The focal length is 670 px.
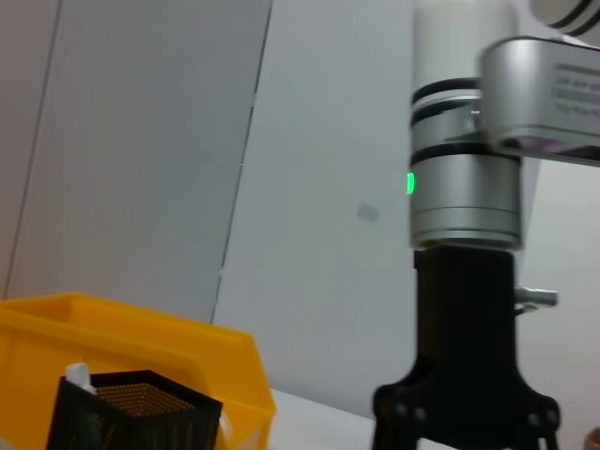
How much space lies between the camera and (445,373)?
0.980ft

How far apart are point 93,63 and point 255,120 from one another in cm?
34.9

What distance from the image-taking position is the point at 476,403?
29.7 centimetres

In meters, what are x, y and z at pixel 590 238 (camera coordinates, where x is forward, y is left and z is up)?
(2.482, -1.049, -0.047)

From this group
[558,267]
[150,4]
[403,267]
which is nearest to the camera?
[150,4]

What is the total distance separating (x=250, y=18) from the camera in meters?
0.921

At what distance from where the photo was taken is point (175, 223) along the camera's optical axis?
2.751 ft

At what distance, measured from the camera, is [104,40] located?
65.7cm

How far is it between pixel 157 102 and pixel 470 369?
553mm

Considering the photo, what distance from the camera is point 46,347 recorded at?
0.496 m

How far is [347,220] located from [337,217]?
0.015 metres

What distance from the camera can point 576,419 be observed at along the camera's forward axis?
2.563 meters

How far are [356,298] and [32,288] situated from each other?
43.8cm

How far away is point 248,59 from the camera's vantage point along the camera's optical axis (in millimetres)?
935

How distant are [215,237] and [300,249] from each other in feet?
0.396

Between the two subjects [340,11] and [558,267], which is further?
[558,267]

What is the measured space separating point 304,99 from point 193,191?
215 mm

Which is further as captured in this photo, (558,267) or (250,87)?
(558,267)

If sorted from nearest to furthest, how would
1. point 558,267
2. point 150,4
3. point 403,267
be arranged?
point 150,4 → point 403,267 → point 558,267

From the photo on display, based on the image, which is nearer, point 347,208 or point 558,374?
point 347,208

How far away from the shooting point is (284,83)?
0.958 metres

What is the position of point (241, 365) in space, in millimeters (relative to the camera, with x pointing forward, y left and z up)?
(597, 52, -126)

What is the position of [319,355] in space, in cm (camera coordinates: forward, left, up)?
(92.6, -2.7, -18.1)
